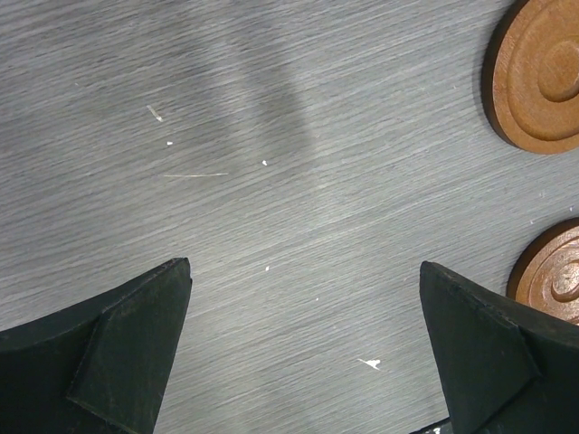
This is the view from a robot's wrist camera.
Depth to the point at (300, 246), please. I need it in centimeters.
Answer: 26.5 cm
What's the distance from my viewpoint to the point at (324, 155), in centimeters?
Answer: 24.5 cm
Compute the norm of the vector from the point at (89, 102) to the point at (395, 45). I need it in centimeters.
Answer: 17.5 cm
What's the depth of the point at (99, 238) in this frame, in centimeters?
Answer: 24.2 cm
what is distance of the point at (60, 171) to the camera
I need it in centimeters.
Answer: 22.4 cm
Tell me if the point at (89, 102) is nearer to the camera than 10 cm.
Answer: no
